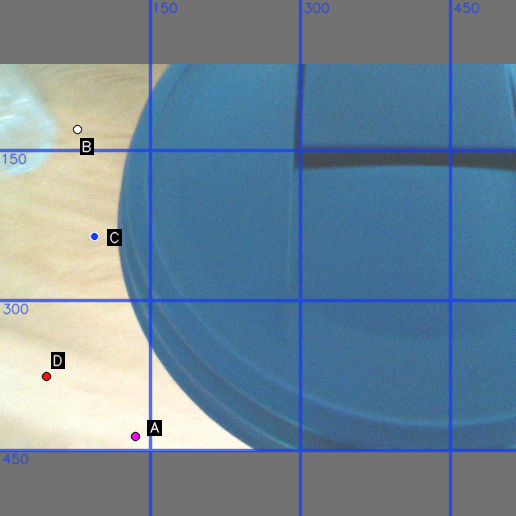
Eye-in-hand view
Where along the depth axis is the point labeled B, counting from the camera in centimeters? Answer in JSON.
{"estimate_cm": 44.2}

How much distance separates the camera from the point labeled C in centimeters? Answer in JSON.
{"estimate_cm": 42.1}

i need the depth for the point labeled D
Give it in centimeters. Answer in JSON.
{"estimate_cm": 39.4}

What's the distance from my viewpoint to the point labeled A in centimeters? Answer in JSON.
{"estimate_cm": 38.3}

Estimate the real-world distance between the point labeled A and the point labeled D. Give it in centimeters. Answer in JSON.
{"estimate_cm": 8.7}

